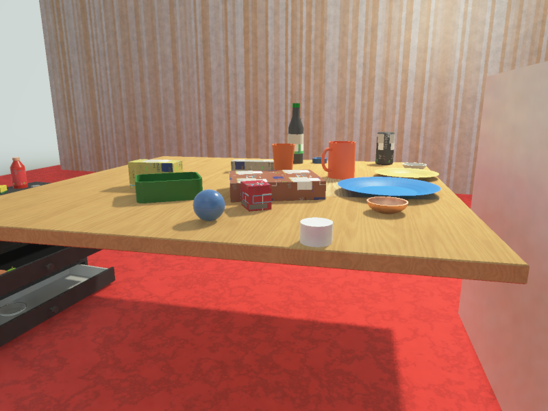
Q1. What's the camera depth reading for point (x=396, y=239), in millimetres?
A1. 669

Q2. What's the camera depth reading for the bowl at (x=387, y=202), in millimetres?
A2. 875

Q3. What's the camera depth reading for the box at (x=255, y=195), in millimetres?
A3. 845

Q4. What's the camera depth reading for the can at (x=385, y=148), in millimetres?
A4. 1509

Q5. What's the camera depth reading for the cylinder at (x=316, y=232), in millimetres?
A5. 626

